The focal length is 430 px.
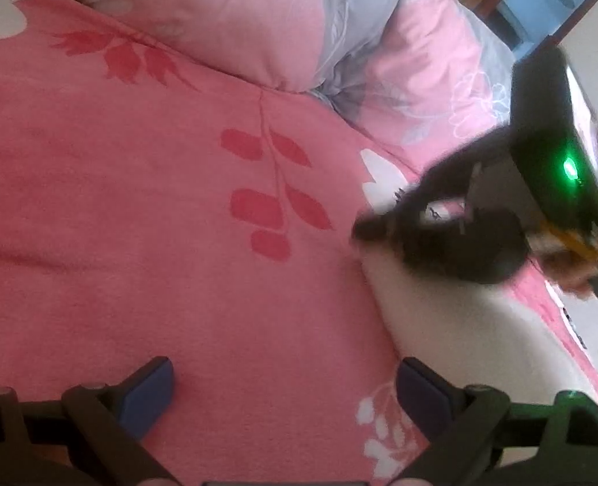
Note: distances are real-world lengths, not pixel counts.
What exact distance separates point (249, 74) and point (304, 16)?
0.292 feet

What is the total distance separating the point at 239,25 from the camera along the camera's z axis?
385 mm

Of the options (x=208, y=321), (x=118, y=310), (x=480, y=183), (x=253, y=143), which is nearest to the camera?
(x=118, y=310)

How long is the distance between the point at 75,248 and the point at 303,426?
127 mm

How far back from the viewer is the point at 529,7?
2.147 m

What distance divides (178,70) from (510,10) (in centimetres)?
282.4

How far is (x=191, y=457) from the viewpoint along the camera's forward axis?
13.4cm

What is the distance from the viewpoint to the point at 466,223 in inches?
9.73

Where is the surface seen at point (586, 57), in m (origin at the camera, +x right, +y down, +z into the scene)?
(1.454, -0.950, 1.641)

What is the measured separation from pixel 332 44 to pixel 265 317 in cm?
37.8

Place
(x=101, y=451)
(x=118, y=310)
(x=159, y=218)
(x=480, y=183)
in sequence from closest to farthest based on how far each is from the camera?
(x=101, y=451), (x=118, y=310), (x=159, y=218), (x=480, y=183)

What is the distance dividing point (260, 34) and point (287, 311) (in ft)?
1.016

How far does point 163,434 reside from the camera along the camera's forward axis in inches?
5.26

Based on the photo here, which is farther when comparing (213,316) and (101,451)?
(213,316)

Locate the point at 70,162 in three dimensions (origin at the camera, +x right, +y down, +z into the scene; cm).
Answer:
(-11.9, -4.3, 19.8)

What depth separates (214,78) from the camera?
0.407 meters

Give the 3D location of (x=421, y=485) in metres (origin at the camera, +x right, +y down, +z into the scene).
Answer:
(0.020, 0.039, 0.059)

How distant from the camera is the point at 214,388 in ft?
0.536

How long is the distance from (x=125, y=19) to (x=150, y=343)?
335mm

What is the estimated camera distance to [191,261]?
211mm

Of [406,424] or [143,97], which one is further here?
[143,97]

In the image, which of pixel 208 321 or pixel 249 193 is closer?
pixel 208 321

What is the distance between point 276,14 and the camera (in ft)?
1.298
